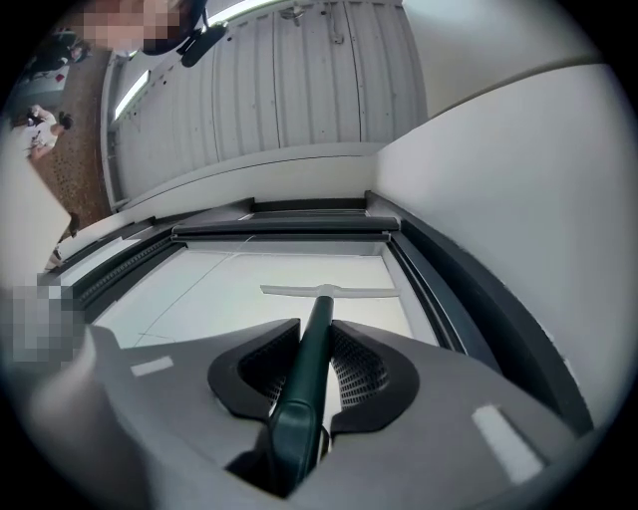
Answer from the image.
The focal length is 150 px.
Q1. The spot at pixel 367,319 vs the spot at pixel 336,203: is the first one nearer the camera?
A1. yep

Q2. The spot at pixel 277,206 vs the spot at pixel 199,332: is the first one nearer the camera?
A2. nope

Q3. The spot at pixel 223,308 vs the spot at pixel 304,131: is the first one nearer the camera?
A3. yep

